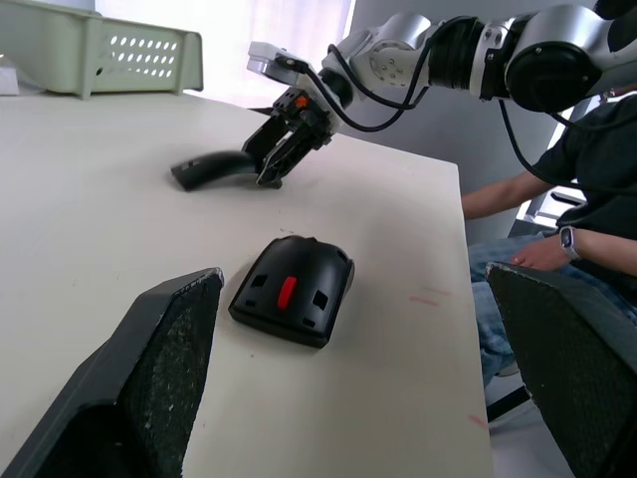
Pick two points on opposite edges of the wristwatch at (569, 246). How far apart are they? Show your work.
Real size ≈ 6.9 cm
Endpoints: (565, 227), (572, 259)
Apparent size = √((572 - 565)² + (259 - 227)²) = 33 px
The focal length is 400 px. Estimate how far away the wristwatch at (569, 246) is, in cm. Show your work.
Depth = focal length × real size / apparent size = 400 × 6.9 / 33 = 83.6 cm
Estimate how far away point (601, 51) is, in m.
0.300
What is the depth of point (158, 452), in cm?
6.5
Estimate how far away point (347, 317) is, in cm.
24.1
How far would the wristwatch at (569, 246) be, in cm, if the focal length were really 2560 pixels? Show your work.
Depth = focal length × real size / apparent size = 2560 × 6.9 / 33 = 535.3 cm
